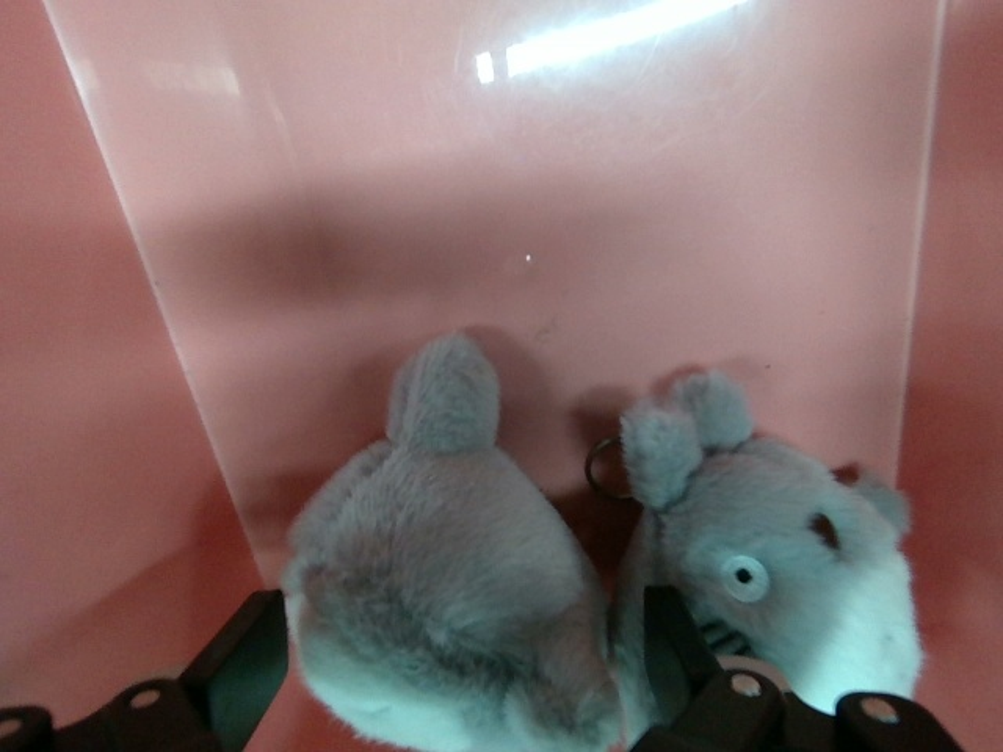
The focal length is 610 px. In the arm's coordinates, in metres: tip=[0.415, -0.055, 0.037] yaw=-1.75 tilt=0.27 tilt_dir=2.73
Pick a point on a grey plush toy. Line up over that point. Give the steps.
Grey plush toy: at (448, 582)
Going straight down, the gripper lands at: (465, 599)
Offset right in the image ≈ 0.000 m
Offset up in the image ≈ 0.024 m
Image right, in the arm's axes = (cos(yaw), sin(yaw)) = (cos(-1.75), sin(-1.75)) = (-0.178, -0.984)
Image up, in the arm's axes = (-sin(yaw), cos(yaw)) = (0.984, -0.178)
Move = offset right × image right + offset up × image up = 0.000 × (-0.178, -0.984) + 0.024 × (0.984, -0.178) = (0.024, -0.004) m
Goal = tip + move = (0.415, -0.055) + (0.024, -0.004) = (0.439, -0.059) m
Distance to move = √(0.024² + (-0.004)²) = 0.024 m
Lined up already (within 0.02 m)? 0.024 ≥ 0.02, so no
